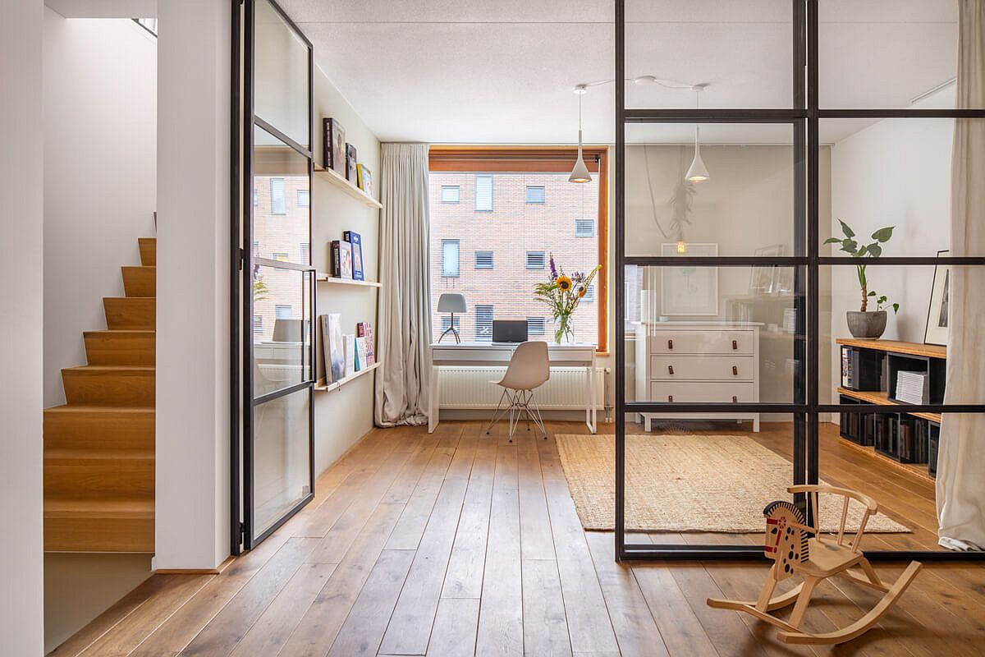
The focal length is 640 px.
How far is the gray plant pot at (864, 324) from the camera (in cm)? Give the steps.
Edge pixels: (846, 322), (887, 322)
True span ≈ 17.4 cm
Apparent span = 887 - 846 = 41 px
Distance = focal length · true span / apparent span = 640 · 17.4 / 41 = 271.6 cm
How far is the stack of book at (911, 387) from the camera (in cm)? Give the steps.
Edge pixels: (911, 371), (911, 404)
True span ≈ 14.5 cm
Apparent span = 404 - 371 = 33 px
Distance = focal length · true span / apparent span = 640 · 14.5 / 33 = 281.2 cm
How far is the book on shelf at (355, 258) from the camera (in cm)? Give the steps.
Edge pixels: (351, 230), (356, 280)
True span ≈ 38.8 cm
Apparent span = √((356 - 351)² + (280 - 230)²) = 50 px
Distance = focal length · true span / apparent span = 640 · 38.8 / 50 = 496.6 cm
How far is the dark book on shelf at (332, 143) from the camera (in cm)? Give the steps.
Edge pixels: (334, 118), (334, 171)
True span ≈ 34.6 cm
Apparent span = 171 - 118 = 53 px
Distance = focal length · true span / apparent span = 640 · 34.6 / 53 = 417.8 cm
